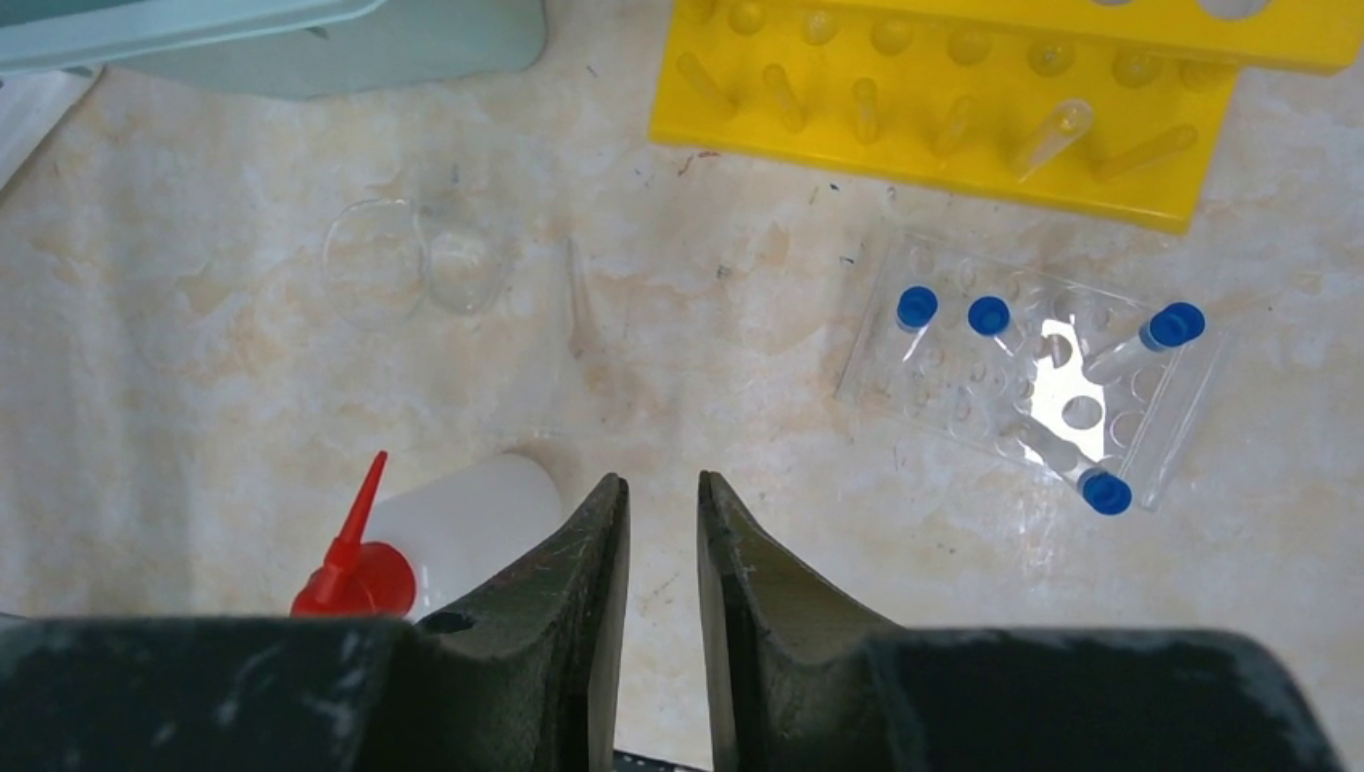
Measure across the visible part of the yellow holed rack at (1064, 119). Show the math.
Real size: about 23.1 cm
Opposite edges: (653, 116), (1223, 116)
Apparent size = 1223 - 653 = 570 px
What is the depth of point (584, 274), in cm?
35.6
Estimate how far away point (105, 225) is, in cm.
43.6
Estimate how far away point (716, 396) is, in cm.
34.6
